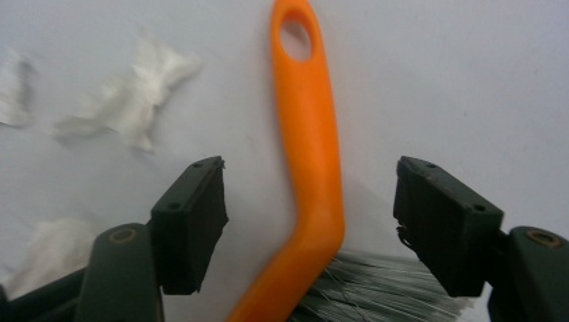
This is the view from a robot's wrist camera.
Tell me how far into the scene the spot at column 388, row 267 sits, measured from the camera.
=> 12.4 cm
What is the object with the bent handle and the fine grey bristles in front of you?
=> Brush
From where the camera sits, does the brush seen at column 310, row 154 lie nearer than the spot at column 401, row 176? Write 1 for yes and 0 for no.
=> 0
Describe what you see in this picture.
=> Two black gripper fingers are positioned on either side of an orange-handled brush on a pale surface, with crumpled white scraps to the left.
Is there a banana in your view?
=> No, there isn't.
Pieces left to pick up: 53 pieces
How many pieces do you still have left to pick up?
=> 53 pieces
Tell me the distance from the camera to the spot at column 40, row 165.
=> 12.1 cm
